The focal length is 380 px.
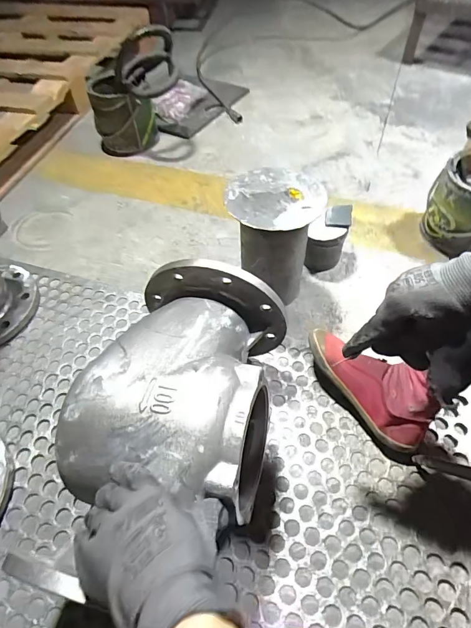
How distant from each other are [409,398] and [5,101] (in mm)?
1251

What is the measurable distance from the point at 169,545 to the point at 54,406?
0.42 metres

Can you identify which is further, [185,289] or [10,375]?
[10,375]

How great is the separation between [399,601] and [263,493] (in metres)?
0.19

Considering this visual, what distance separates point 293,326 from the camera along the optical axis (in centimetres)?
70.5

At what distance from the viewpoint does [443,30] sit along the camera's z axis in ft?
4.16

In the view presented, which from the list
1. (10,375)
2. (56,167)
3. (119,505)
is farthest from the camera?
(56,167)

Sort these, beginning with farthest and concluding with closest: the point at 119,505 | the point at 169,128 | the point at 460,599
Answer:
the point at 169,128
the point at 460,599
the point at 119,505

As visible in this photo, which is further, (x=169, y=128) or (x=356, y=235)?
(x=169, y=128)

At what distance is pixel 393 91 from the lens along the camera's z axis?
119.0 centimetres

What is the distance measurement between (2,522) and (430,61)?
1.66 meters

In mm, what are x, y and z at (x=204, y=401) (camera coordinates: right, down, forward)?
(-31, 88, 382)

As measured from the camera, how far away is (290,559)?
47.7cm

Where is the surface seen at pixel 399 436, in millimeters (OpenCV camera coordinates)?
(225, 169, 522)

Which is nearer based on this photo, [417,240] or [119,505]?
[119,505]

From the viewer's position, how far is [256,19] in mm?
1314

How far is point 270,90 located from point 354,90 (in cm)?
27.3

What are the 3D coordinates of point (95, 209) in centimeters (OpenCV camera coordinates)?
(-33.8, -25.2, 91.0)

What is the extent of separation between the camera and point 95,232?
2.841 ft

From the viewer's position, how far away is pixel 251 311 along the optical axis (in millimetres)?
533

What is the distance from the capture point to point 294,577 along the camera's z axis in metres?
0.46

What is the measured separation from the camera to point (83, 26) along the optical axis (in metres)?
1.24

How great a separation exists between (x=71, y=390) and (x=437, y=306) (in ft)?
1.22
